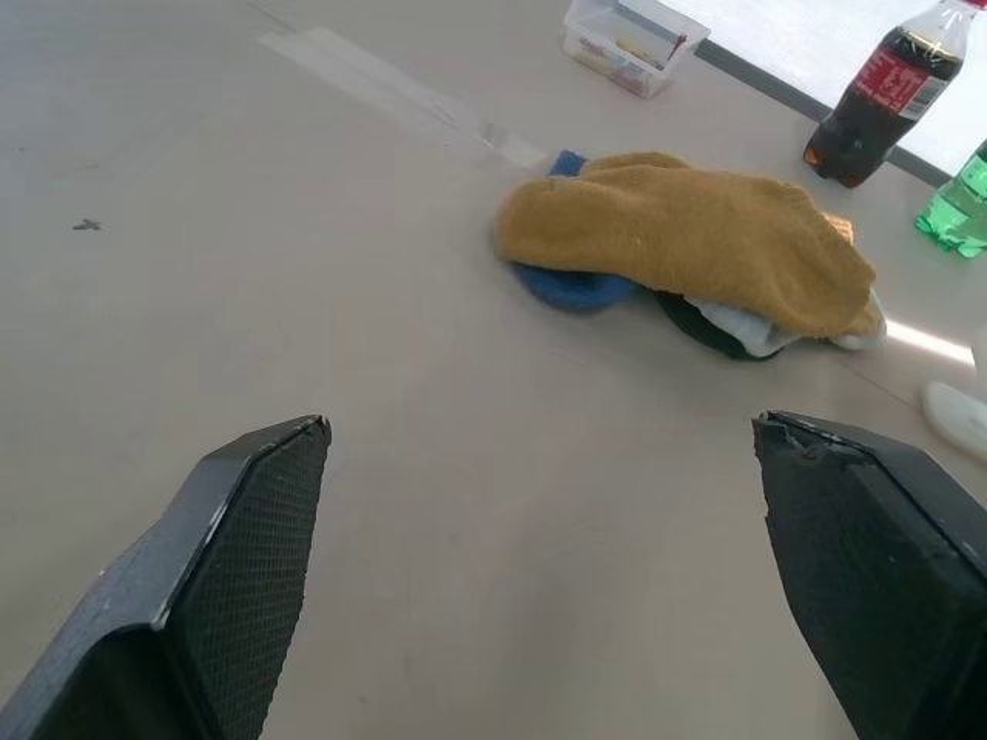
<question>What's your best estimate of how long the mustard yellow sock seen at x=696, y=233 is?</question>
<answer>174 mm.</answer>
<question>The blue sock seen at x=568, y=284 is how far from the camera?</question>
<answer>285 mm.</answer>
